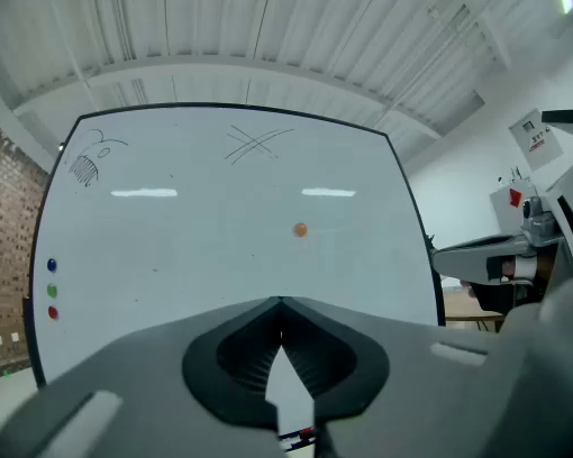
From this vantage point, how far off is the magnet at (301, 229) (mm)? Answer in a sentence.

The range from the camera to the magnet at (301, 229) is 388mm.

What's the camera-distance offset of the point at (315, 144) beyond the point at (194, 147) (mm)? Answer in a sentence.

Compared with the point at (194, 147), the point at (315, 144) is farther from the lens by 114mm.

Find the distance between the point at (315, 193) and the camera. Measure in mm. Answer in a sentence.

The distance from the camera to the point at (315, 193) comes out to 427mm.

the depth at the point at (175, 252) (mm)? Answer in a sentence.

The point at (175, 252) has a depth from the camera of 299mm.

